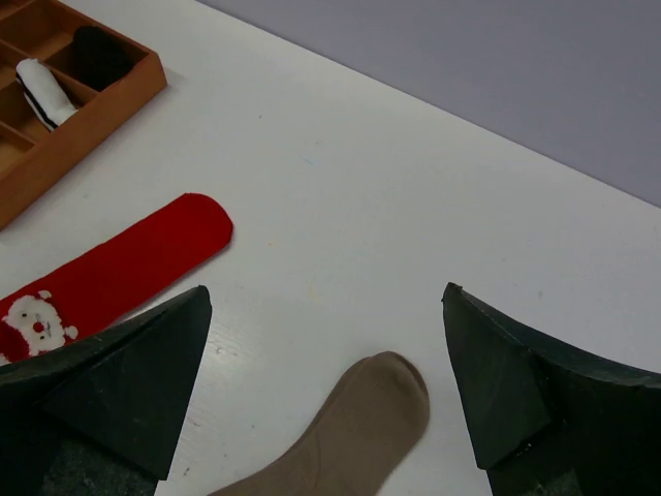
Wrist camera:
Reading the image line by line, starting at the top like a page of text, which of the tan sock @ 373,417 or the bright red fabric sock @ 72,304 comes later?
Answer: the tan sock
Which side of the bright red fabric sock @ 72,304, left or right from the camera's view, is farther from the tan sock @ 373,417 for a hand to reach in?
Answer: left
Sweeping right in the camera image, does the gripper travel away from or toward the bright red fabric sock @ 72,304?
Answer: away from
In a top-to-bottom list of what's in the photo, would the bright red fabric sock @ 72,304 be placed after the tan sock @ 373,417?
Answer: no
